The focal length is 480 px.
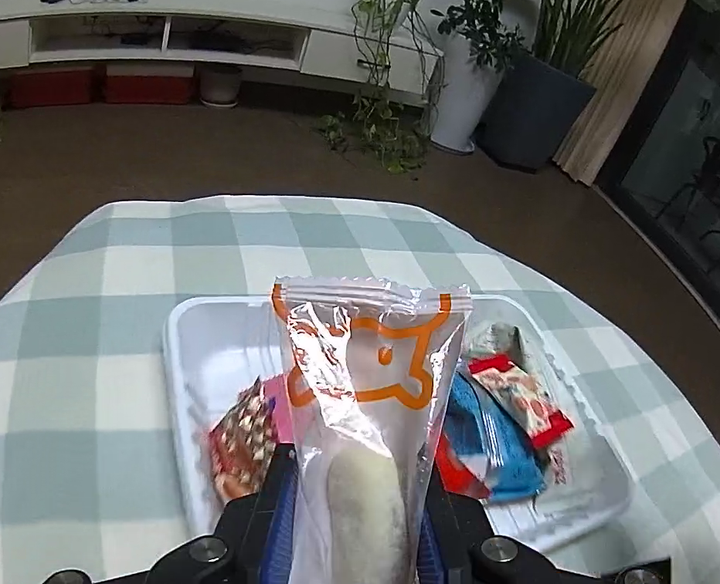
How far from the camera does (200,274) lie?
34.9cm

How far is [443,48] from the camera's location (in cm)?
176.3

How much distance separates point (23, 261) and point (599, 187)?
2.711m

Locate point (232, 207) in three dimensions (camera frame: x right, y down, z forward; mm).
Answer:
(-119, -81, 435)

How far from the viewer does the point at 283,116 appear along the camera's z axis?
178.6cm

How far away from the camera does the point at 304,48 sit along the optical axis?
5.028 ft

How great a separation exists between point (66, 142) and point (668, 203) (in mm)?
2960

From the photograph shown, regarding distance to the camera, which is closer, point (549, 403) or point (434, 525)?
point (434, 525)

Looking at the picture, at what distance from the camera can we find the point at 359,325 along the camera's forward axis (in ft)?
0.381

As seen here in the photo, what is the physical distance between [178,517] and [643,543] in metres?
0.321

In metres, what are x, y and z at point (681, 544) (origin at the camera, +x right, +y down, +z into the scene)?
(0.263, 0.195, 0.280)

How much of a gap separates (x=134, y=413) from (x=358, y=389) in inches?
7.59

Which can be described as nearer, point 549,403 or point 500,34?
point 549,403

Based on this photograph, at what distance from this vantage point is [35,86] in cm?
135.1

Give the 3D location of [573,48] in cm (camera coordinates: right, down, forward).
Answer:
(92.1, -108.1, 173.7)

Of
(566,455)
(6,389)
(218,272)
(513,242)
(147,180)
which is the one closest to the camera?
(6,389)

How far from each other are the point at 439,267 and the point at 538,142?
189.5cm

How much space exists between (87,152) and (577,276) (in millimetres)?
1696

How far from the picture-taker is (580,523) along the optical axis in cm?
24.4

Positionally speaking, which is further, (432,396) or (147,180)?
(147,180)

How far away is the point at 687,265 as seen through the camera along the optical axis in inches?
81.74

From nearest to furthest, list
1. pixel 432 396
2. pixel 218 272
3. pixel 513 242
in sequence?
pixel 432 396
pixel 218 272
pixel 513 242

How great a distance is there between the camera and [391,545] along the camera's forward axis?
94mm
